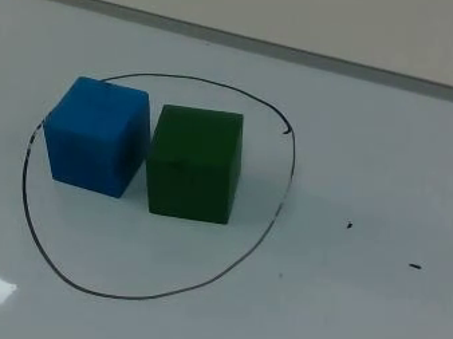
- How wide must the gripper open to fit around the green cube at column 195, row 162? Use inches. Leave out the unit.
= 2.1
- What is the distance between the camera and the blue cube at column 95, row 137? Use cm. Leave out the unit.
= 48.7
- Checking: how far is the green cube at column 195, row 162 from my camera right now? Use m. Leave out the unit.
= 0.468
